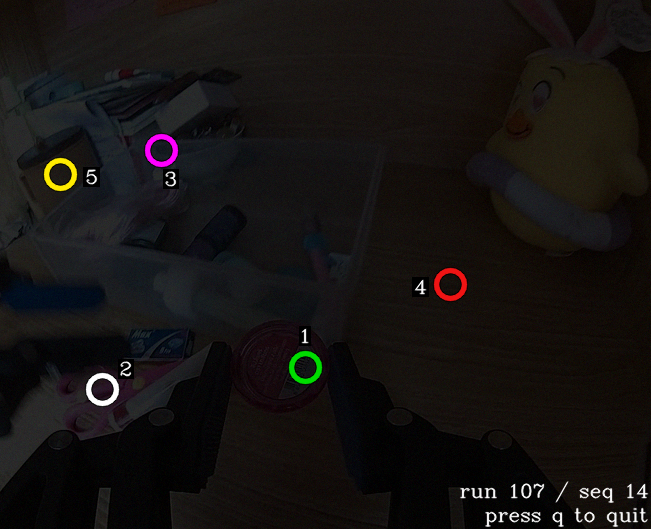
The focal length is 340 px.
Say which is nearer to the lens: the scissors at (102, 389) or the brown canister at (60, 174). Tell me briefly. That's the scissors.
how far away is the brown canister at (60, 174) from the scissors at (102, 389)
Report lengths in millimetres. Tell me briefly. Just about 238 millimeters.
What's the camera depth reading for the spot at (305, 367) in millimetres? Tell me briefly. I'd say 117 millimeters.
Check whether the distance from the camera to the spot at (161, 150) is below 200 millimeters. no
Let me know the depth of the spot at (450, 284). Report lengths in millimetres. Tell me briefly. It's roughly 247 millimeters from the lens.
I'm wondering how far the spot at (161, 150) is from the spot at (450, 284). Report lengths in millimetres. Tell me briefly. I'd say 297 millimeters.
